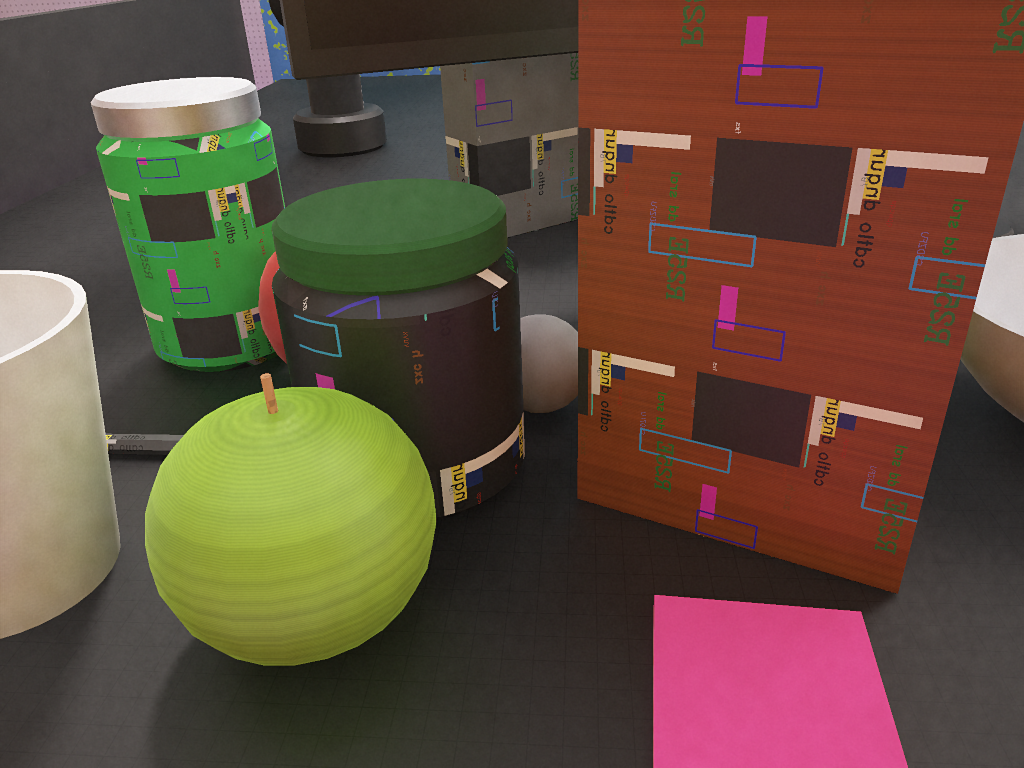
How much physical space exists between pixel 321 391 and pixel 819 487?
0.142 m

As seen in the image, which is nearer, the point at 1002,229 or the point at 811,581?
the point at 811,581

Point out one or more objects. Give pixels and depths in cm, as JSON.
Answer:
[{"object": "ball", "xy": [548, 363], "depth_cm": 30.3}]

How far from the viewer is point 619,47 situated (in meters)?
0.200

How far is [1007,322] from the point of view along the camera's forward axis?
0.341 metres

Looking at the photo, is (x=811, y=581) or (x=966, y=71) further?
(x=811, y=581)

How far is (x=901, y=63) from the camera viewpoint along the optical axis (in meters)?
0.172

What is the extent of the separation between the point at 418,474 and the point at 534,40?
0.859 feet

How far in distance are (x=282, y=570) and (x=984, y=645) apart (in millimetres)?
184

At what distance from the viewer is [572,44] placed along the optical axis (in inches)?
15.52

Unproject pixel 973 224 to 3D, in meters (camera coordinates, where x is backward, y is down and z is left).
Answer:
(-0.179, -0.036, -0.104)

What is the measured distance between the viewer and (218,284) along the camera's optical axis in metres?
0.346

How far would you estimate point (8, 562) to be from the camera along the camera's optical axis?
219 millimetres

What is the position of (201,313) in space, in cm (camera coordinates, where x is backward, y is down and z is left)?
(-35.0, -3.1, 13.6)

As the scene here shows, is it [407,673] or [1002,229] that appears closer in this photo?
[407,673]

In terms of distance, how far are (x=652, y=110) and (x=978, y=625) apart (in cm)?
16.6

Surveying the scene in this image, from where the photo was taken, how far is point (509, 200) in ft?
1.666

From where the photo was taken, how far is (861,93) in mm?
179
